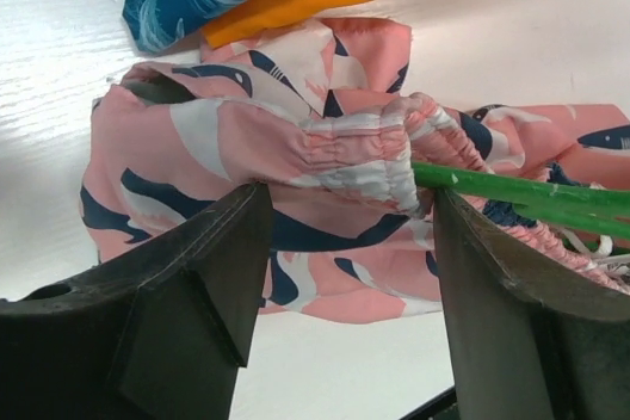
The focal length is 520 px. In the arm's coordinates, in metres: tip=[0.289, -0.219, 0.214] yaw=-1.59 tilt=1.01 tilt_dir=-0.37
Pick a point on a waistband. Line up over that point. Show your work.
Waistband: at (377, 160)
Going straight down, the gripper lands at: (349, 197)
Offset right in the image ≈ -0.002 m
Offset up in the image ≈ 0.011 m
Image right, in the arm's axes = (cos(yaw), sin(yaw)) = (cos(-1.59), sin(-1.59)) = (-0.019, -1.000)
Image up, in the arm's axes = (-sin(yaw), cos(yaw)) = (1.000, -0.019)
Move = offset right × image right + offset up × image up = -0.002 × (-0.019, -1.000) + 0.011 × (1.000, -0.019) = (0.011, 0.002) m
Goal = tip + move = (0.289, -0.219) + (0.011, 0.002) = (0.300, -0.217) m
Length of the move = √(0.011² + 0.002²) = 0.011 m
Lined up before the move (within 0.02 m)? 0.011 < 0.02, so yes
